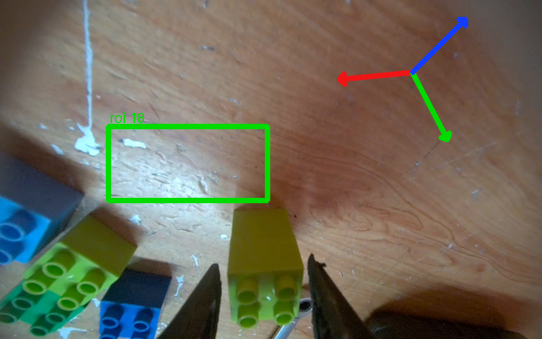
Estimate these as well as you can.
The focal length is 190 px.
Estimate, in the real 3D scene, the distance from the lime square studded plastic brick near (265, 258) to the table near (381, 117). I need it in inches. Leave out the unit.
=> 3
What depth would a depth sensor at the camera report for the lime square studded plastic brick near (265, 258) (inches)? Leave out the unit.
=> 3
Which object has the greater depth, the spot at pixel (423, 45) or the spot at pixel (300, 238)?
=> spot at pixel (300, 238)
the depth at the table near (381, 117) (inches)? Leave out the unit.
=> 4
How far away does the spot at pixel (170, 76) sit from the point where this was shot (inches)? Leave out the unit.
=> 3
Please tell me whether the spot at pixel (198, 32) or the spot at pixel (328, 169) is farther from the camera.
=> spot at pixel (328, 169)
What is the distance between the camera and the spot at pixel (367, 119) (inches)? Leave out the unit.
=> 4
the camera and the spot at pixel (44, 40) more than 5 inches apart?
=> No
